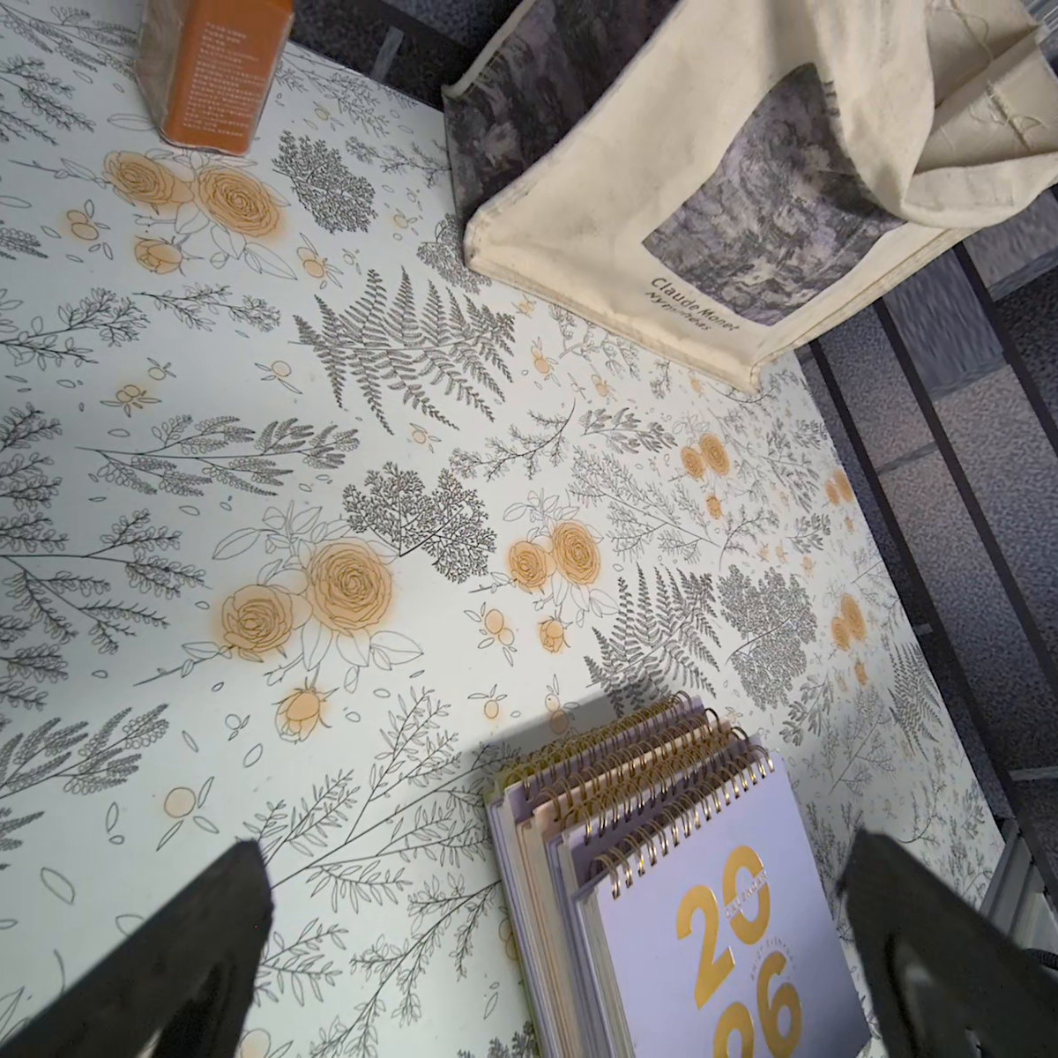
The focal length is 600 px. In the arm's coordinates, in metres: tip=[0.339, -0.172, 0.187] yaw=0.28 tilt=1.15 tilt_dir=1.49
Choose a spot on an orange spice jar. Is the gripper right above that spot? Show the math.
Orange spice jar: at (211, 72)
Spot straight below the gripper: (256, 893)
Gap right in the image ≈ -0.108 m
Gap up in the image ≈ 0.292 m
Image right, in the arm's axes = (cos(yaw), sin(yaw)) = (cos(0.28), sin(0.28)) = (0.961, 0.276)
Image up, in the arm's axes = (-sin(yaw), cos(yaw)) = (-0.276, 0.961)
Move = gap right · image right + gap up · image up = -0.108 · (0.961, 0.276) + 0.292 · (-0.276, 0.961) = (-0.184, 0.251) m
Target = tip + move = (0.339, -0.172) + (-0.184, 0.251) = (0.155, 0.079) m
Length of the move = √((-0.184)² + 0.251²) = 0.311 m
Lined up (within 0.02 m)? 0.311 ≥ 0.02, so no
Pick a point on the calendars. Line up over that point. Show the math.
Calendars: at (688, 897)
Spot straight below the gripper: (256, 893)
Gap right in the image ≈ 0.154 m
Gap up in the image ≈ -0.001 m
Image right, in the arm's axes = (cos(yaw), sin(yaw)) = (cos(0.28), sin(0.28)) = (0.961, 0.276)
Image up, in the arm's axes = (-sin(yaw), cos(yaw)) = (-0.276, 0.961)
Move = gap right · image right + gap up · image up = 0.154 · (0.961, 0.276) + (-0.001) · (-0.276, 0.961) = (0.148, 0.042) m
Target = tip + move = (0.339, -0.172) + (0.148, 0.042) = (0.487, -0.130) m
Length of the move = √(0.148² + 0.042²) = 0.154 m
Lined up before the move (within 0.02 m)? 0.154 ≥ 0.02, so no
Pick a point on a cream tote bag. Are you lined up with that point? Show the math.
Cream tote bag: at (704, 184)
Spot straight below the gripper: (256, 893)
Gap right in the image ≈ 0.142 m
Gap up in the image ≈ 0.362 m
Image right, in the arm's axes = (cos(yaw), sin(yaw)) = (cos(0.28), sin(0.28)) = (0.961, 0.276)
Image up, in the arm's axes = (-sin(yaw), cos(yaw)) = (-0.276, 0.961)
Move = gap right · image right + gap up · image up = 0.142 · (0.961, 0.276) + 0.362 · (-0.276, 0.961) = (0.037, 0.387) m
Target = tip + move = (0.339, -0.172) + (0.037, 0.387) = (0.376, 0.215) m
Length of the move = √(0.037² + 0.387²) = 0.389 m
Lined up (within 0.02 m)? 0.389 ≥ 0.02, so no
